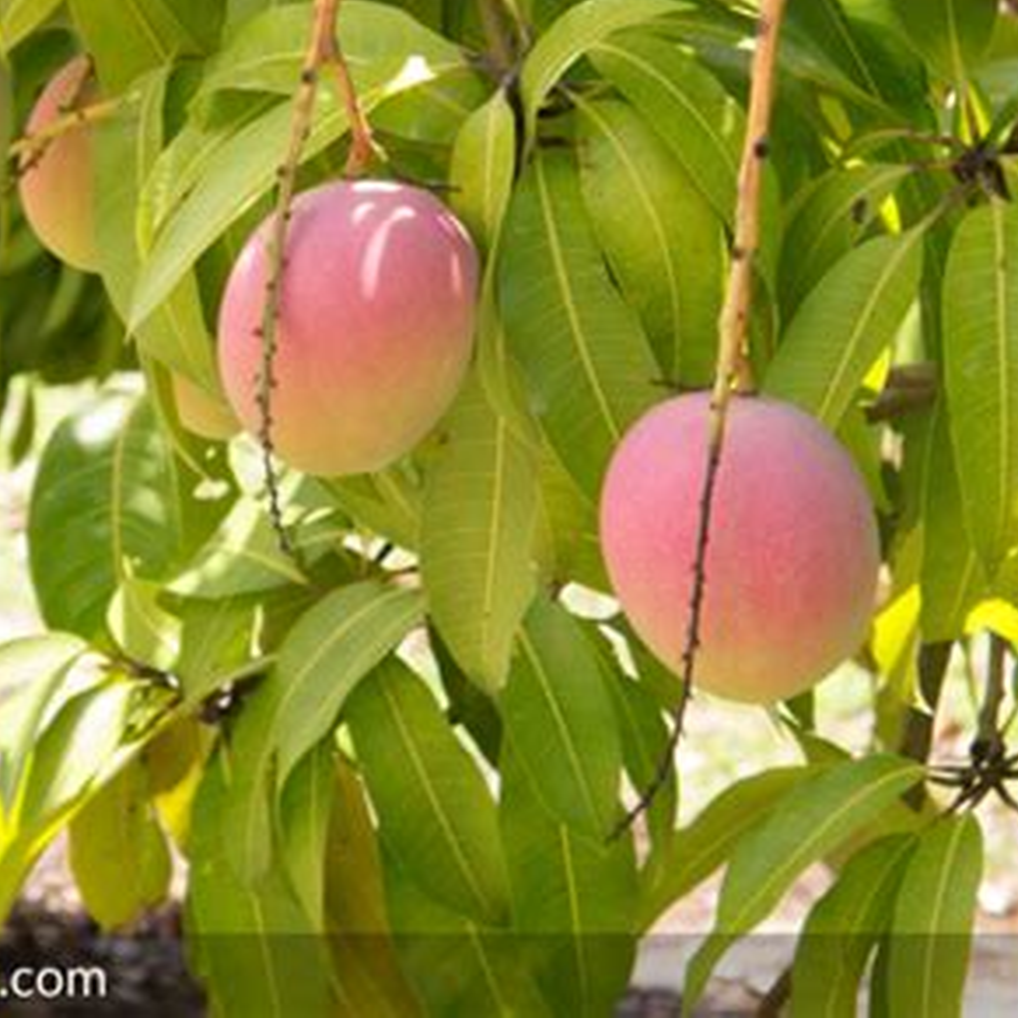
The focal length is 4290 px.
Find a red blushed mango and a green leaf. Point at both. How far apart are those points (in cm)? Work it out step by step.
Red blushed mango: at (753, 543), depth ≈ 134.4 cm
Green leaf: at (1005, 376), depth ≈ 151.9 cm
Gap in the image plane ≈ 12.0 cm
Depth gap = 151.9 − 134.4 = 17.5 cm
Total distance = √(gap in the image plane² + depth gap²) = √(12.0² + 17.5²) = 21.2 cm
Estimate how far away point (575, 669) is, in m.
1.865
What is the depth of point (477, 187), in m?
1.477
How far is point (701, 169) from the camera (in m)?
1.505
